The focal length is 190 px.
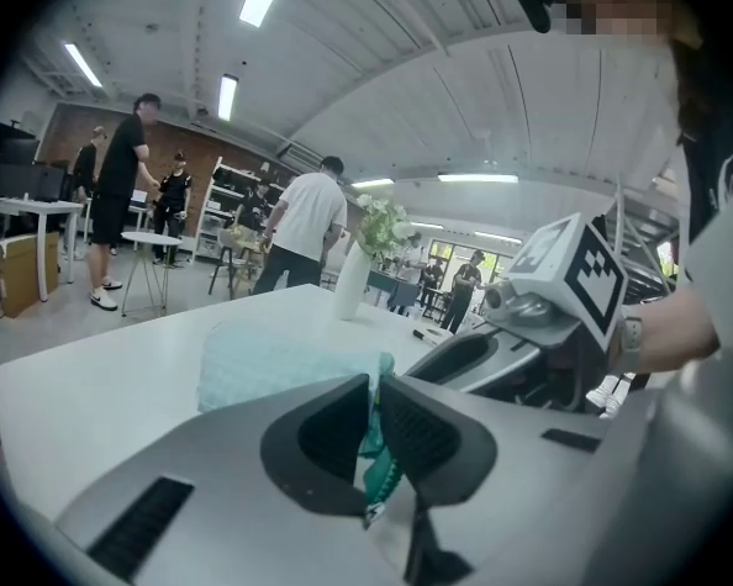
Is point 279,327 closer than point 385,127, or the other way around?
point 279,327

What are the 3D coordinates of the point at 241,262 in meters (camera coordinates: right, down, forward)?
(-1.579, -0.379, 2.091)

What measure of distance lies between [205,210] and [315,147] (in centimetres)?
252.8

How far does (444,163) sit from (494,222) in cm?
249.9

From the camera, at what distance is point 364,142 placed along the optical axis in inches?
107.12

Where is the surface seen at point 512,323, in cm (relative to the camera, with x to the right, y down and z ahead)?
(10.9, 2.4, 11.8)

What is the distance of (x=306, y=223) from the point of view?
126.3 cm

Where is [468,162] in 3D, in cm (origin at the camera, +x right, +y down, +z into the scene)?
(160.4, -206.7, 234.4)

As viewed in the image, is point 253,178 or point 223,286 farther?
point 253,178

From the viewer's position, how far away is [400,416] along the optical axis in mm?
85

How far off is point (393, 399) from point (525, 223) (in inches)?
203.81

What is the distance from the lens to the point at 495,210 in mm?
3461

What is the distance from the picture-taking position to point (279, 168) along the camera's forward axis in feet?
11.556

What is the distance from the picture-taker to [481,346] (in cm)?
14.1

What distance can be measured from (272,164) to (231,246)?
2818 millimetres

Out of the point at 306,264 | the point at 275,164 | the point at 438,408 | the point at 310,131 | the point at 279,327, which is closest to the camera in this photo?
the point at 438,408

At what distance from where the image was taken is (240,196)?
300.1cm

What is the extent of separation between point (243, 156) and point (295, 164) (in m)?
1.181

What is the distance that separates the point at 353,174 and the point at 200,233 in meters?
3.668

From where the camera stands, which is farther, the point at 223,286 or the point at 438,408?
the point at 223,286

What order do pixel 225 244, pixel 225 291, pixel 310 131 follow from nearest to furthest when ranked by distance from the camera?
pixel 225 244
pixel 225 291
pixel 310 131

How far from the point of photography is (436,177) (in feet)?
9.440

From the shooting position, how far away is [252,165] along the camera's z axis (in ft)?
10.584
